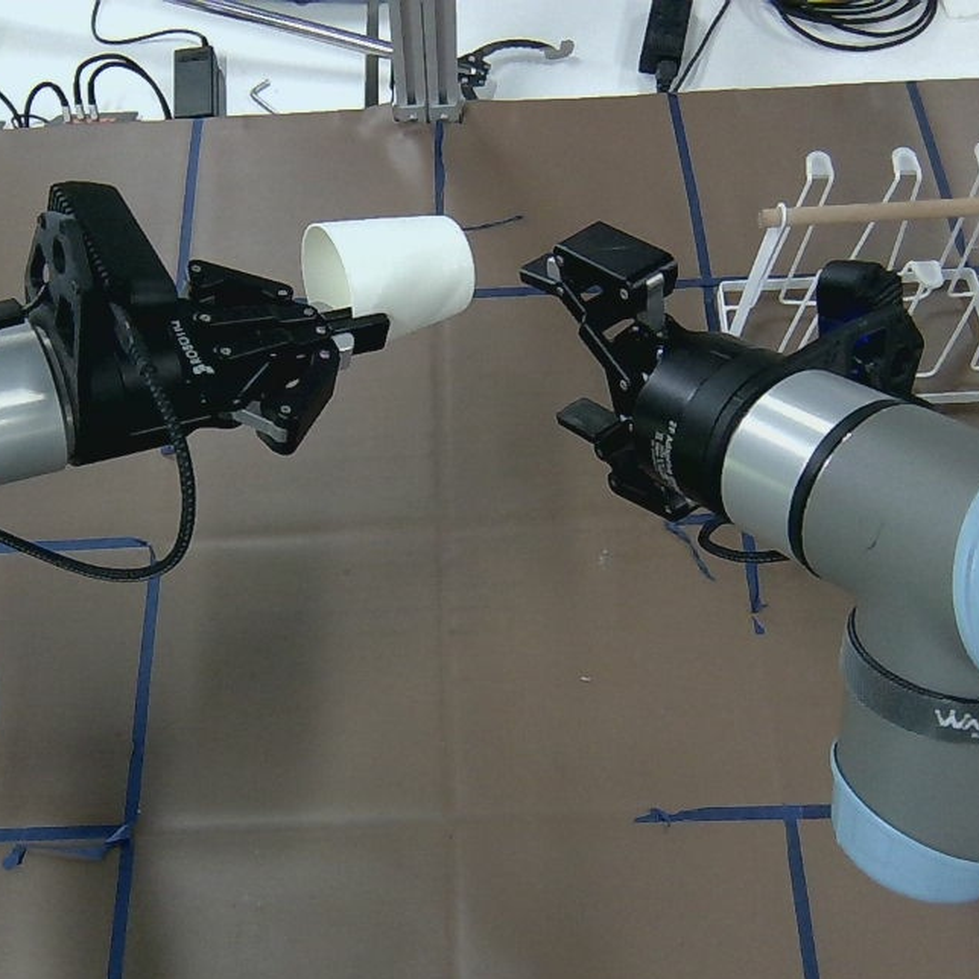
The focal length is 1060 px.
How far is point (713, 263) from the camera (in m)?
0.985
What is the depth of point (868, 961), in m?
0.733
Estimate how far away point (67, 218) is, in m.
0.457
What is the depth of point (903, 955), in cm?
73.7
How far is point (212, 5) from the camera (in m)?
1.240
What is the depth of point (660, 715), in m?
0.808
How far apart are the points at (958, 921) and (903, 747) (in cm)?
43.6
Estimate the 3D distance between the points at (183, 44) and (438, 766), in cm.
91.4
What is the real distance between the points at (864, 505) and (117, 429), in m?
0.327
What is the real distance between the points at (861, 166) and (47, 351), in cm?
85.1
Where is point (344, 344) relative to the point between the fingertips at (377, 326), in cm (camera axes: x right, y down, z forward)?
-1.6, 1.7, -3.6
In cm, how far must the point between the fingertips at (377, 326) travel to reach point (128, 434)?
16.3
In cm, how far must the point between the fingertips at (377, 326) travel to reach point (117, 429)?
16.7
